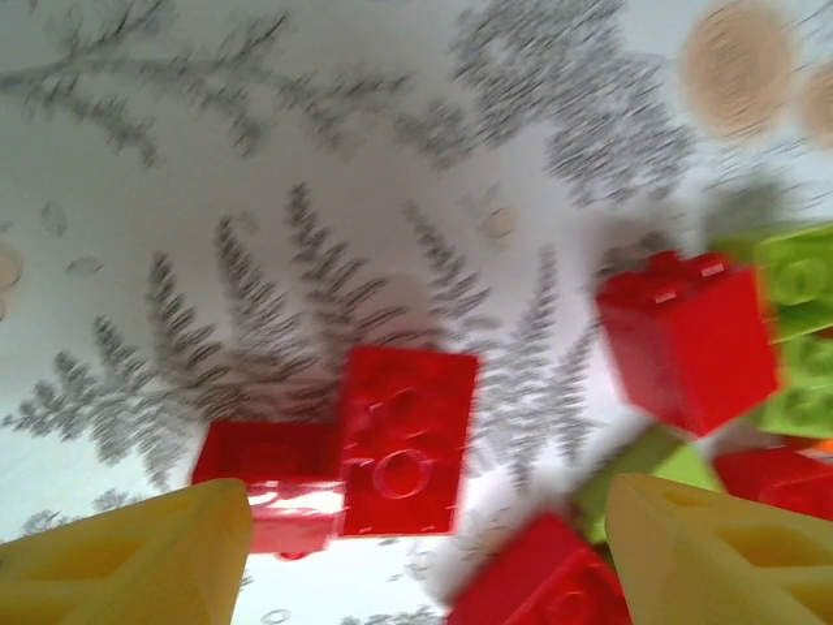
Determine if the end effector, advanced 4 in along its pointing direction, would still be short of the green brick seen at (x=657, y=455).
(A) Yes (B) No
B
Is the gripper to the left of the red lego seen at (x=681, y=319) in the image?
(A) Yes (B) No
A
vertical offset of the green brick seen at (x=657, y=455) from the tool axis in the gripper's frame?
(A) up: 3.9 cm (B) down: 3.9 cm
B
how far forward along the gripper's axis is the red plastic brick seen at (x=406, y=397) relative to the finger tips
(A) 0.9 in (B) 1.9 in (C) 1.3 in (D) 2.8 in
C
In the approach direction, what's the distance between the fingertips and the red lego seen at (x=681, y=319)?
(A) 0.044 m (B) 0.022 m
A
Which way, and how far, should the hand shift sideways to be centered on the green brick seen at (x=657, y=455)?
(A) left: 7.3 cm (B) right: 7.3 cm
B
